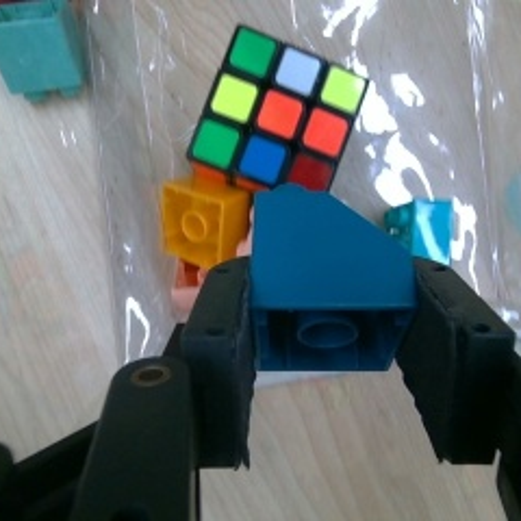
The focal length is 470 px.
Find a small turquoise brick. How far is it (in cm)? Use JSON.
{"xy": [424, 229], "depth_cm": 21.5}
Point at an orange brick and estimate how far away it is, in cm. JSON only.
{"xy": [202, 224], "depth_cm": 19.3}
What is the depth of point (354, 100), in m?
0.18
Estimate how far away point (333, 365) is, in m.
0.10
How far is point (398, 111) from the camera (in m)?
0.24
